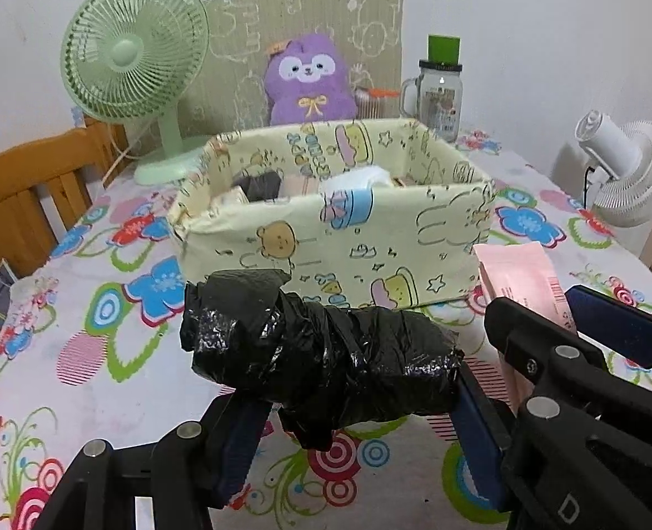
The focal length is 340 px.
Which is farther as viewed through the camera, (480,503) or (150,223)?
(150,223)

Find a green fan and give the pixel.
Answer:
[138, 60]

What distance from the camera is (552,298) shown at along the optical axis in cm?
12.0

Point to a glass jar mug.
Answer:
(439, 96)

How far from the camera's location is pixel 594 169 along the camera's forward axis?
1.881ft

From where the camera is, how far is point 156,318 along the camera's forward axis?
0.830ft

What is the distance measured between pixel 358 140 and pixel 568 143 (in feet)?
2.422

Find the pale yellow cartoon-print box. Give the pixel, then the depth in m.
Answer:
[354,243], 0.195 m

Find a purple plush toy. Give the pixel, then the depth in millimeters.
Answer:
[307,79], 483 millimeters

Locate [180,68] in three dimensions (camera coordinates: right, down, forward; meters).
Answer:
(-0.196, -0.256, 0.366)

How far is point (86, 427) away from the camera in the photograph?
174mm

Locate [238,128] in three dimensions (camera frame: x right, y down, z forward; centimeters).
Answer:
(-17.6, -26.7, 62.1)

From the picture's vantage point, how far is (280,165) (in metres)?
0.308

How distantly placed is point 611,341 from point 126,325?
318 millimetres

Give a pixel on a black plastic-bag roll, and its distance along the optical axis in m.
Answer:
[321, 349], 0.101 m

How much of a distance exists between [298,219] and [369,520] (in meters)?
0.158

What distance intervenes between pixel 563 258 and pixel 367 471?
270mm

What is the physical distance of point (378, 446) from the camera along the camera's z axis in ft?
0.546

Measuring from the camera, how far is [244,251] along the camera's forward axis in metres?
0.185

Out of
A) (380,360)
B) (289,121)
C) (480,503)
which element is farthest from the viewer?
(289,121)

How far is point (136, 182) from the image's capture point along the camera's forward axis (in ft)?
1.622

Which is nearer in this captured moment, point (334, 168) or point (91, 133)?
point (334, 168)
